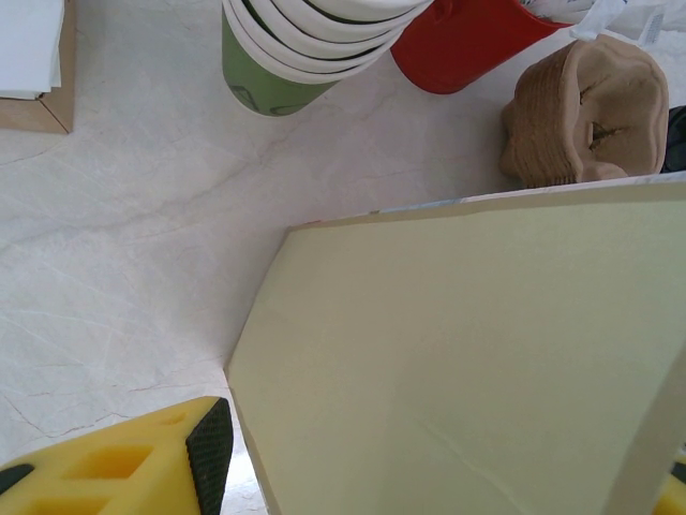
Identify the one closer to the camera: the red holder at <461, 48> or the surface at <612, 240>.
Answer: the surface at <612, 240>
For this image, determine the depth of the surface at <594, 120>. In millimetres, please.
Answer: 340 millimeters
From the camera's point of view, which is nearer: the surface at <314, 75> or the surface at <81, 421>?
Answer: the surface at <314, 75>
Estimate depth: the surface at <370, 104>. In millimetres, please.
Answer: 324 millimeters
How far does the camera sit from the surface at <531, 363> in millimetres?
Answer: 67 millimeters
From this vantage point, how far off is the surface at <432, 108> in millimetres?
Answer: 344 millimeters
